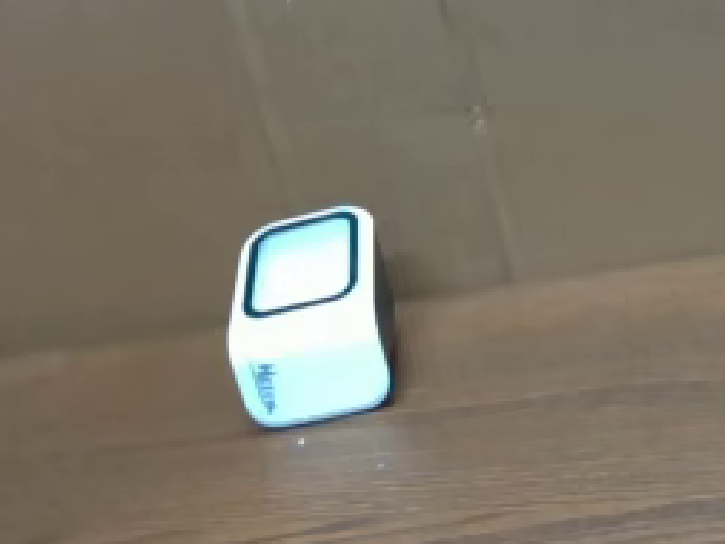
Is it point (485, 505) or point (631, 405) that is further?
point (631, 405)

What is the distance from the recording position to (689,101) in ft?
1.85

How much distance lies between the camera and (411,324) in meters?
0.63

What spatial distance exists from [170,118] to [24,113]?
0.12 metres

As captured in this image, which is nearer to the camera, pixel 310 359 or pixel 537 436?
pixel 537 436

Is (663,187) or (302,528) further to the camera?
(663,187)

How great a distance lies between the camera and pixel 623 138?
58.7 cm

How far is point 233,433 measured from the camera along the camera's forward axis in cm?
56.1

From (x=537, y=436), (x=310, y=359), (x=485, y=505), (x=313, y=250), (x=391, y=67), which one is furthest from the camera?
(x=391, y=67)

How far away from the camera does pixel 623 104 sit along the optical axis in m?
0.58

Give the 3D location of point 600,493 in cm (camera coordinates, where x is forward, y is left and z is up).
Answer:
(40.4, -10.6, -9.9)

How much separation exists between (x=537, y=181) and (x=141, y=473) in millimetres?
311

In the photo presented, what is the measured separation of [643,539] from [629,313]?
0.21m

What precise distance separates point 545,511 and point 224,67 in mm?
391

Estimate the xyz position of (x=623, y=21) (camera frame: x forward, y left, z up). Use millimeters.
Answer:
(559, -155, 148)

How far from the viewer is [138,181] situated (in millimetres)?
715

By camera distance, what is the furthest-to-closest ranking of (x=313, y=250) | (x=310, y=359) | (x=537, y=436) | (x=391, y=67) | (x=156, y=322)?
(x=156, y=322), (x=391, y=67), (x=313, y=250), (x=310, y=359), (x=537, y=436)

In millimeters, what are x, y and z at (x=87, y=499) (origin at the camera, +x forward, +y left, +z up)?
(537, 160, -133)

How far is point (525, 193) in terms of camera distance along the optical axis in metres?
0.62

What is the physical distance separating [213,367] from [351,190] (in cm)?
16.0

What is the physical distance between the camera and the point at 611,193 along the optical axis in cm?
60.3

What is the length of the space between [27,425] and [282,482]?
0.27 m

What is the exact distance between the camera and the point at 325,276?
554 millimetres
